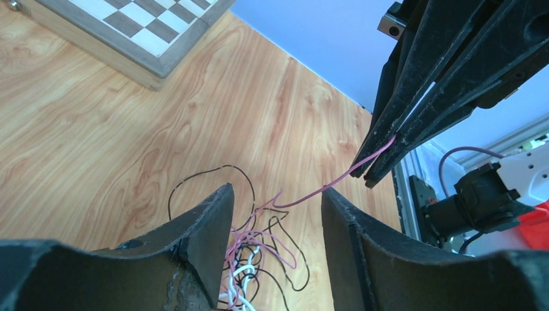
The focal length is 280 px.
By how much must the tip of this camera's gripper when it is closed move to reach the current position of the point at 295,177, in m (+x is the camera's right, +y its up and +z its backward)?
(0.023, -0.009, -0.222)

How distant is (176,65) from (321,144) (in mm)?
239

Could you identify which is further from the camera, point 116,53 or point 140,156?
point 116,53

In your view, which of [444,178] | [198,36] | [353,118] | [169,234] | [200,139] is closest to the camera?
[169,234]

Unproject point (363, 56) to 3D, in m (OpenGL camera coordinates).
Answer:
(0.186, 0.226, -0.618)

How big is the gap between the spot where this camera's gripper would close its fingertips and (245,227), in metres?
0.153

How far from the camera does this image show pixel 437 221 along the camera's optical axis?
1.551 ft

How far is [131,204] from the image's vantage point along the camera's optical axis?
0.236 meters

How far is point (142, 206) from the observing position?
241 mm

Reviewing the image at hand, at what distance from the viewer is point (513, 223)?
0.399 metres

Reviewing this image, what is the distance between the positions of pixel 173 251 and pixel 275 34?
0.610m

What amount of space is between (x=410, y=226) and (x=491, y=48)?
16.75 inches

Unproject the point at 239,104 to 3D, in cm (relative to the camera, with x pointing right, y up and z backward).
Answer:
(-5.4, 7.3, -38.5)

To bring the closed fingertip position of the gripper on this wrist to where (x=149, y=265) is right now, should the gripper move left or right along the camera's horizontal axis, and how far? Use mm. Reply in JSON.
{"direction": "left", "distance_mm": 22}

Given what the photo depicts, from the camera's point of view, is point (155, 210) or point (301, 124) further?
point (301, 124)

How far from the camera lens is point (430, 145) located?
71.4cm

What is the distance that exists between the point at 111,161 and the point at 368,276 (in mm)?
247

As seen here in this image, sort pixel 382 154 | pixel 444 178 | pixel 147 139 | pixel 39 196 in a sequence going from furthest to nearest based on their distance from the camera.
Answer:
1. pixel 444 178
2. pixel 147 139
3. pixel 39 196
4. pixel 382 154

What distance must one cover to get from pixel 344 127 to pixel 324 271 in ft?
0.938

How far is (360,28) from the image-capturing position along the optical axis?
1.896 ft

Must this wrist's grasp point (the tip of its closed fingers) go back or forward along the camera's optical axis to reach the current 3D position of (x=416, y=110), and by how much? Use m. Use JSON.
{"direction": "back", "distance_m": 0.037}

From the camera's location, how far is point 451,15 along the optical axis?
3.97 inches

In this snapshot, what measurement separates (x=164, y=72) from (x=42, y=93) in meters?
0.108

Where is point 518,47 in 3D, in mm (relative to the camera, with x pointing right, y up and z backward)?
(83, 38, -95)

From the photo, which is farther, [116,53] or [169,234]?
[116,53]

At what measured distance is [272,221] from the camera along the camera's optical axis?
31.3 centimetres

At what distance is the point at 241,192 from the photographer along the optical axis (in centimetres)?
31.0
